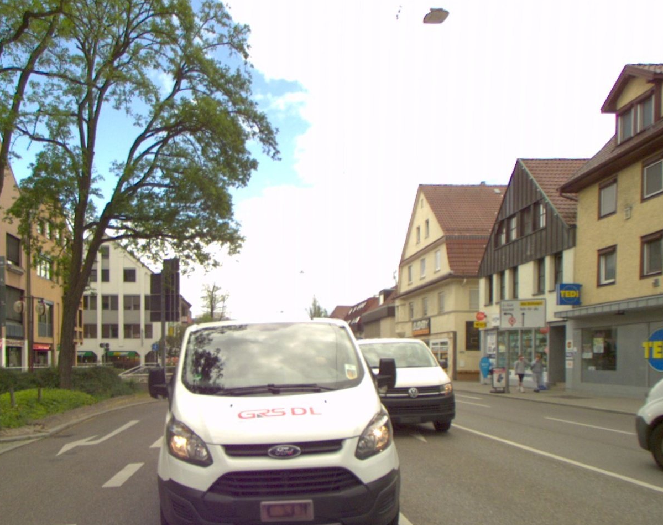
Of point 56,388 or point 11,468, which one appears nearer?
point 11,468

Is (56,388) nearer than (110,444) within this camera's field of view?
No

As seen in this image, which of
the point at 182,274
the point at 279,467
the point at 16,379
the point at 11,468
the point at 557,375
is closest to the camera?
the point at 279,467

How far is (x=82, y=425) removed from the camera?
1201 cm

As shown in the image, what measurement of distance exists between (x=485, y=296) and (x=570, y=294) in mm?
9059

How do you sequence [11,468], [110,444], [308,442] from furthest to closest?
[110,444] > [11,468] > [308,442]

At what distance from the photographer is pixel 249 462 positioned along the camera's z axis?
313 cm

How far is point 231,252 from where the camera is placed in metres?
19.1

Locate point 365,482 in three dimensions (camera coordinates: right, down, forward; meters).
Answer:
(0.22, 1.50, 3.31)

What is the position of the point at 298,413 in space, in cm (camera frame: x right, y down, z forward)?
(-27, 113, 368)

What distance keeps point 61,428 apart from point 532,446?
10.4 metres

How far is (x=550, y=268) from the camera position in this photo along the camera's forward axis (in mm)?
25531

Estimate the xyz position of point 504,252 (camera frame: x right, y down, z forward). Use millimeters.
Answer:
(8966, -240, 29889)

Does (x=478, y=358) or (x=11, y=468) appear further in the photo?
(x=478, y=358)

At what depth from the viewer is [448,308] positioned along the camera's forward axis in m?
37.1

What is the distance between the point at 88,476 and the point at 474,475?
5556mm

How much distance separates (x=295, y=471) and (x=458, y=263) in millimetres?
34387

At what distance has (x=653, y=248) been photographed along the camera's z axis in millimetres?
20056

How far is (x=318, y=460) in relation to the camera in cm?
323

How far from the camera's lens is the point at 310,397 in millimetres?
4000

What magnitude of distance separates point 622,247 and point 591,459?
49.9 feet

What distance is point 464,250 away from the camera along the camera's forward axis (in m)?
37.3

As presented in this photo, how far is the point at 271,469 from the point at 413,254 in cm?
4297
